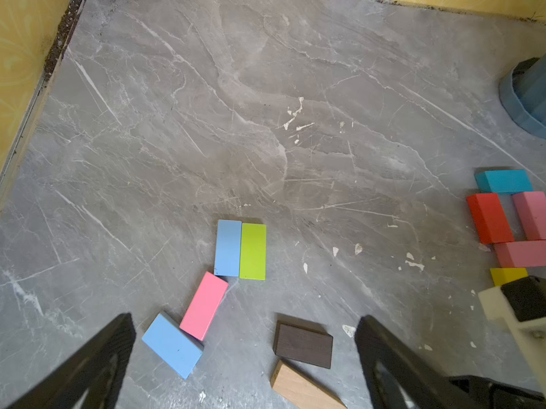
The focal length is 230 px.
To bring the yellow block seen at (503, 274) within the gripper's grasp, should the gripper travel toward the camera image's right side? Yes.
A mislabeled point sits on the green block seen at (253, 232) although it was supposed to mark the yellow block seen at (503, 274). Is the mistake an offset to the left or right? Left.
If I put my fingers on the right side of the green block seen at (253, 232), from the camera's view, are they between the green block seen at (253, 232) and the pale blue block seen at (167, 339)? No.
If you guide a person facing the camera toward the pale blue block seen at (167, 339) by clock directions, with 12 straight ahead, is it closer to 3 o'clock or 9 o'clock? 3 o'clock.
